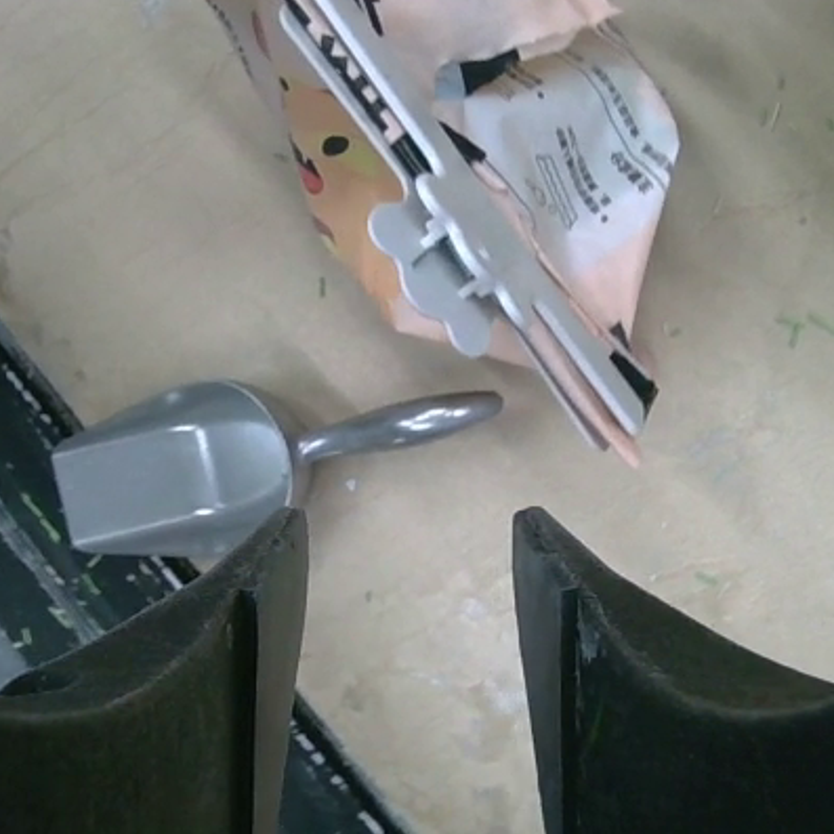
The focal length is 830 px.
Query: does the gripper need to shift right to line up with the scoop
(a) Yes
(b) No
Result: (b)
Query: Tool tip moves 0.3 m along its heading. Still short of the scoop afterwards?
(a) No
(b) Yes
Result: (a)
